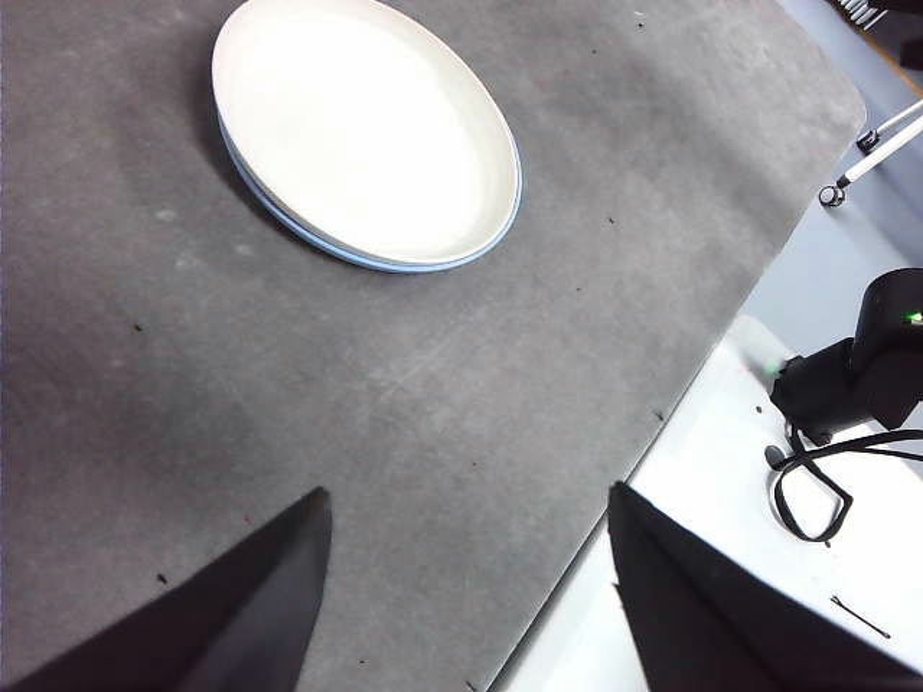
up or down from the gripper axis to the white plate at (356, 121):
up
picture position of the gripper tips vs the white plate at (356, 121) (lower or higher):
lower
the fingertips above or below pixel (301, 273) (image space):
below
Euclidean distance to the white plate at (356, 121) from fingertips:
37.5 cm
